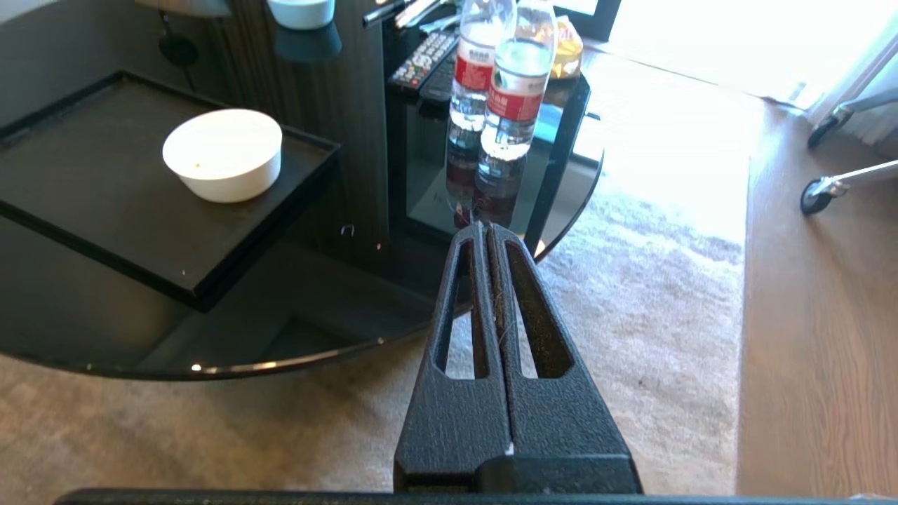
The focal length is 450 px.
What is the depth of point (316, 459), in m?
0.742
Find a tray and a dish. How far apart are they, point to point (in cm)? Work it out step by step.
Tray: pixel (85, 174), depth ~ 49.5 cm
Dish: pixel (223, 152), depth ~ 50.1 cm
Gap in the image plane ~ 15.2 cm
Depth gap = 50.1 - 49.5 = 0.6 cm
Total distance = sqrt(gap in the image plane**2 + depth gap**2) = sqrt(15.2**2 + 0.6**2) = 15.2 cm
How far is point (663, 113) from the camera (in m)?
1.542
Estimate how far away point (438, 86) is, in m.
0.657
